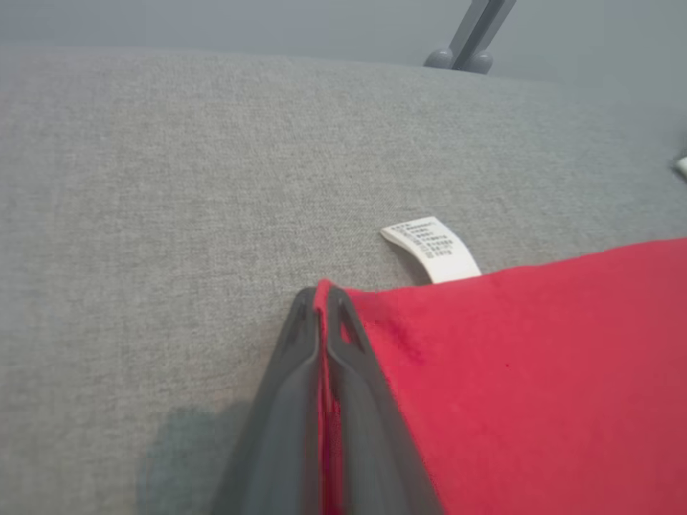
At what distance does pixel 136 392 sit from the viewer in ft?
0.275

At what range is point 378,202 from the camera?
143 millimetres

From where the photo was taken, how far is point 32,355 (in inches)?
3.23

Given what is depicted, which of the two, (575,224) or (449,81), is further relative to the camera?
(449,81)

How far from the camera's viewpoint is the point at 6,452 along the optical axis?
2.77 inches

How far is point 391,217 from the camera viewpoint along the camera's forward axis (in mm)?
140

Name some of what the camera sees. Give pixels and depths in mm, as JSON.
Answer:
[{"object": "white label", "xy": [433, 248], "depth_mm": 128}]

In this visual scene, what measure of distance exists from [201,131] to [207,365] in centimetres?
9.7

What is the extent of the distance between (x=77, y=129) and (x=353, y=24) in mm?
420

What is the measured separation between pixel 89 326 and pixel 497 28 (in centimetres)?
63.0

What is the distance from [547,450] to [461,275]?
5.9 cm

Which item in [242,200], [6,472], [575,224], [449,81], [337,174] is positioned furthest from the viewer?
[449,81]

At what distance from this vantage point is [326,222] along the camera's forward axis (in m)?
0.130

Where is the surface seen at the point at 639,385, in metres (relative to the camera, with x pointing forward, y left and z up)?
(0.118, -0.101, -0.044)

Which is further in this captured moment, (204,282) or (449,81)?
(449,81)

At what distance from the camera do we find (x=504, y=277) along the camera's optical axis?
0.133 m

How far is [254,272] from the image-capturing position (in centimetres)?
11.1

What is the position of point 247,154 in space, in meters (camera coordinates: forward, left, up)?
(0.141, 0.038, 0.042)
